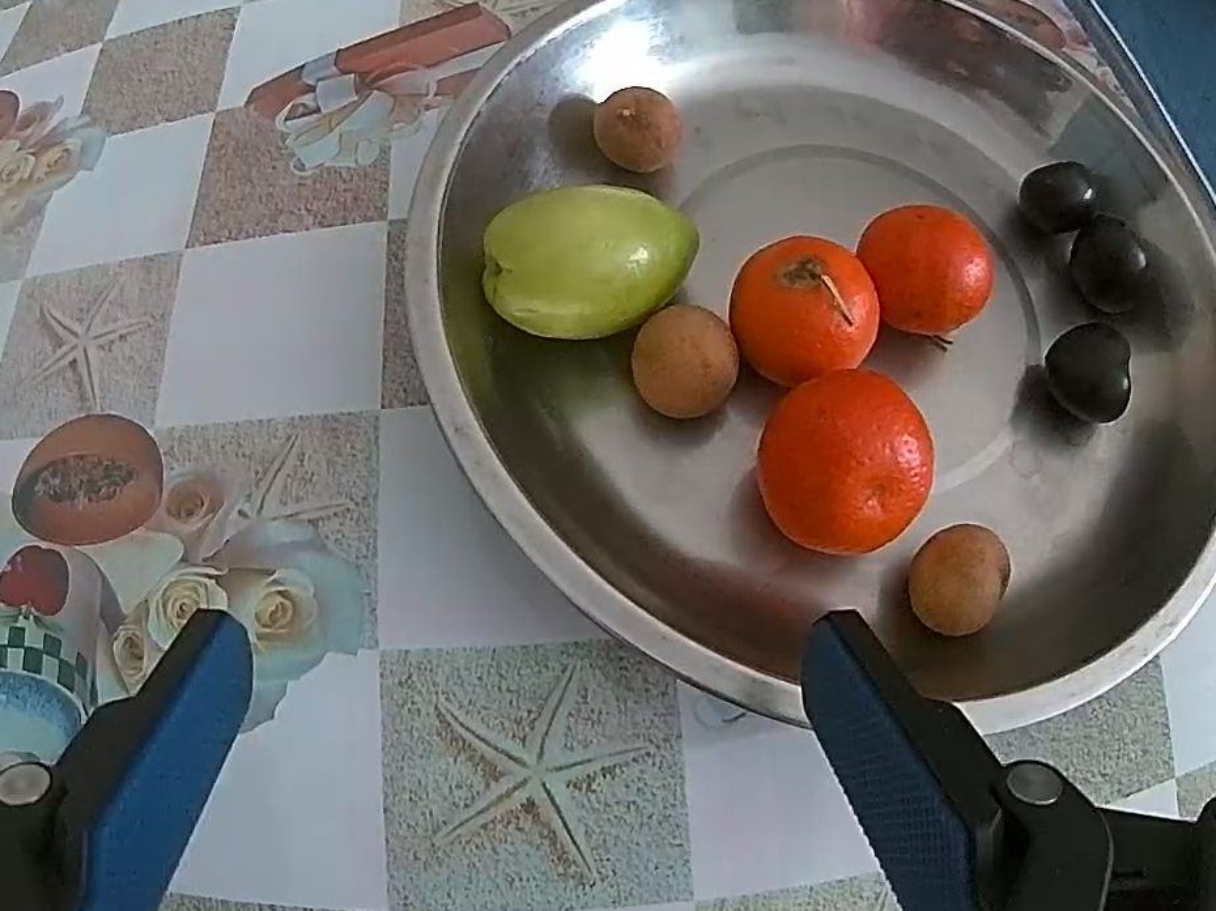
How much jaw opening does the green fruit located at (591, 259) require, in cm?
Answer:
5.0 centimeters
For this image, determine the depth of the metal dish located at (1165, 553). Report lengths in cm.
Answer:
14.5 centimeters
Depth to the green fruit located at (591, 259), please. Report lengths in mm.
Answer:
182 millimeters
